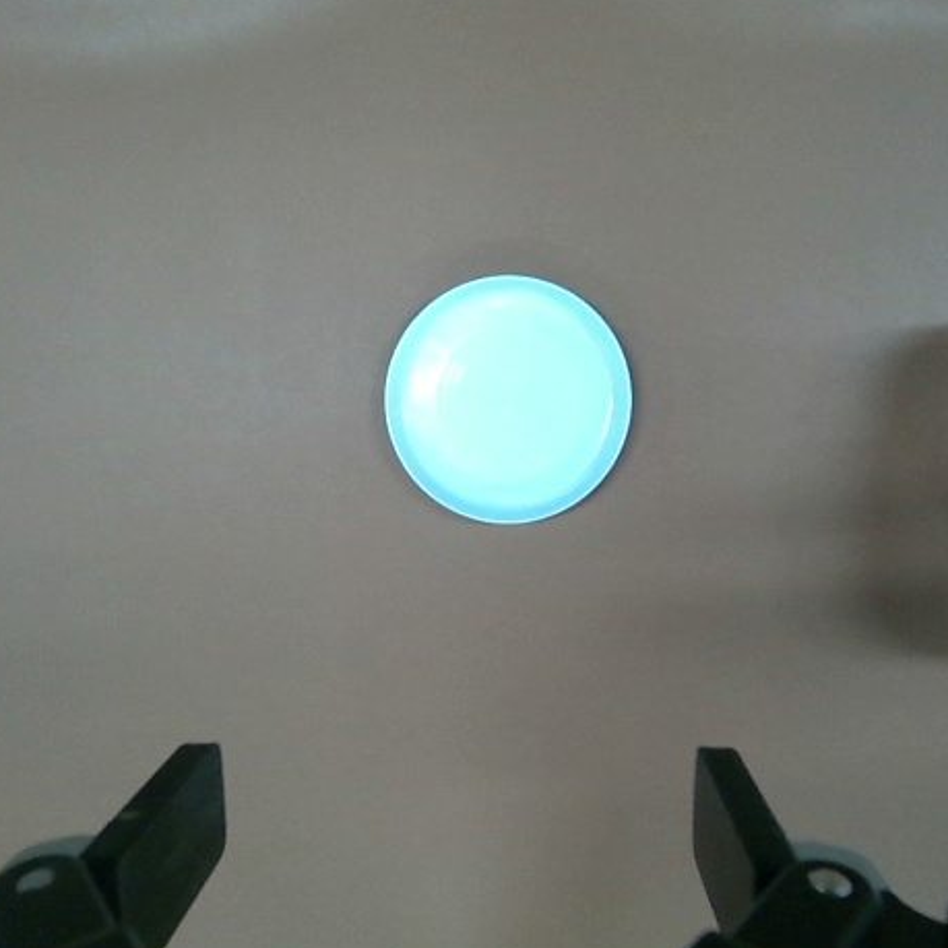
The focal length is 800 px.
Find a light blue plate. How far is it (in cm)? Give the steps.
Pixel: (509, 376)
Edge pixels: (509, 275), (509, 523)
Apparent size = 523 − 275 = 248 px
True size ≈ 18.7 cm
Distance from the camera = focal length × true size ÷ apparent size = 800 × 18.7 ÷ 248 = 60.3 cm
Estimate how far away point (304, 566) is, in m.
0.639
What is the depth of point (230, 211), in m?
0.619
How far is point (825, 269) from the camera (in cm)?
60.3
